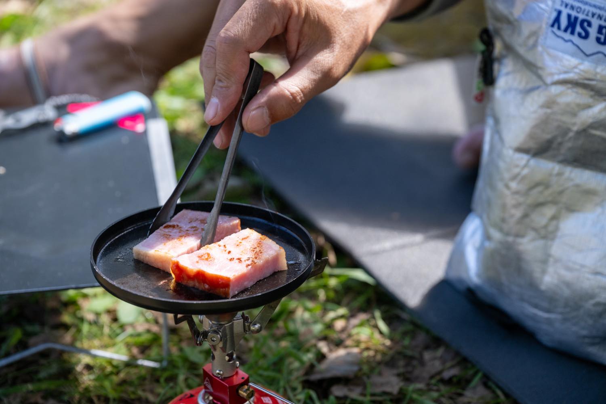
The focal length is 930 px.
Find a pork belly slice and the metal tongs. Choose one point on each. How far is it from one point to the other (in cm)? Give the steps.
Pork belly slice: at (230, 263), depth ≈ 54.7 cm
Metal tongs: at (202, 151), depth ≈ 59.9 cm
Offset across the image ≈ 7.3 cm
Depth offset = 59.9 - 54.7 = 5.2 cm
Total distance = √(offset across the image² + depth offset²) = √(7.3² + 5.2²) = 9.0 cm
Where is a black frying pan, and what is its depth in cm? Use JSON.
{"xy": [188, 298], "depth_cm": 54.1}
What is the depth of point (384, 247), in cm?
84.2
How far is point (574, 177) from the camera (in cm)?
66.0
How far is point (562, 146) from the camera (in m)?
0.66
